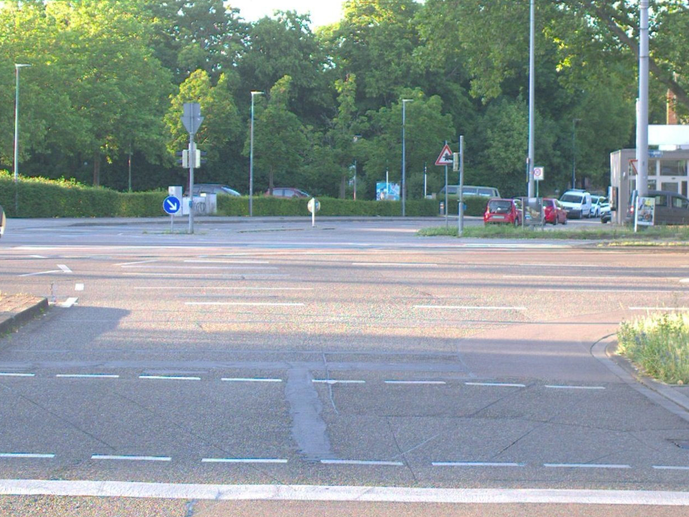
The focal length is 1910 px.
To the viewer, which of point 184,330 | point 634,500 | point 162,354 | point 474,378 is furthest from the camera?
point 184,330

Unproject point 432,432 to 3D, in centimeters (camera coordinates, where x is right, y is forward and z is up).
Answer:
(60, 1315, -119)

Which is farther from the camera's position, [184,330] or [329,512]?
[184,330]

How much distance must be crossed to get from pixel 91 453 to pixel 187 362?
5.52 m

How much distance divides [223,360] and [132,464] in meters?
6.33

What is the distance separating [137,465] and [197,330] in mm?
9524

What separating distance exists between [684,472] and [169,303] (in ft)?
47.0

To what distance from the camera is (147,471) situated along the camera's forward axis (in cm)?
1099

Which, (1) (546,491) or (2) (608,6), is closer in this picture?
(1) (546,491)

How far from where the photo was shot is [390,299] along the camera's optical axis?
86.7ft

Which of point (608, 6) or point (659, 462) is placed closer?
point (659, 462)

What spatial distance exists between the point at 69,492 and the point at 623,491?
307 cm

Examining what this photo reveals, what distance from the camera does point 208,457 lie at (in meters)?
11.7

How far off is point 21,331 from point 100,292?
719cm

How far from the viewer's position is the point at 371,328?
22.0m

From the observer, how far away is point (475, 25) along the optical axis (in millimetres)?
70595

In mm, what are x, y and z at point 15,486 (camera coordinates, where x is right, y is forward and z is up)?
(-1761, 10213, -1213)

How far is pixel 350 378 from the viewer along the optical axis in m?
16.4

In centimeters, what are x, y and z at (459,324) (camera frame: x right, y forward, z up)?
(139, 2311, -79)

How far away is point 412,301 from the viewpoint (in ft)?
85.6

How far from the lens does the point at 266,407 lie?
46.4 feet

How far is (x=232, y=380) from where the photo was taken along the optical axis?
16.1 meters

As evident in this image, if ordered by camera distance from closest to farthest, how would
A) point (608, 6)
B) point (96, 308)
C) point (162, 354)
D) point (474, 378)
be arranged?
point (474, 378)
point (162, 354)
point (96, 308)
point (608, 6)
